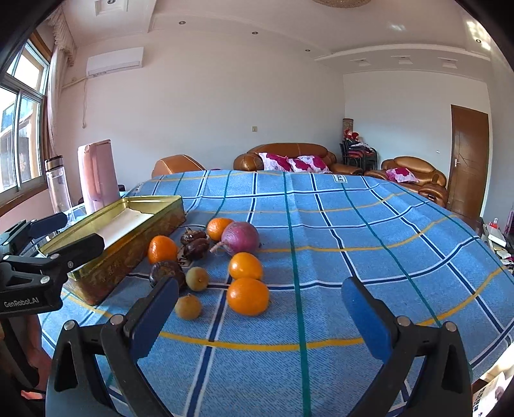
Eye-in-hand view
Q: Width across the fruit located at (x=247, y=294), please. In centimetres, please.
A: roughly 3.9 centimetres
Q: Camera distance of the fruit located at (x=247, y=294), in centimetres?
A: About 16.9 centimetres from the camera.
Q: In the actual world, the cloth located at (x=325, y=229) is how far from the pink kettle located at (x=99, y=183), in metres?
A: Somewhere around 0.615 metres.
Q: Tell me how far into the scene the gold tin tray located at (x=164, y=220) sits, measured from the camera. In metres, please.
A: Looks like 0.327 metres.
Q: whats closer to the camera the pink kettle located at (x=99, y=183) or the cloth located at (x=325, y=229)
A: The cloth is nearer.
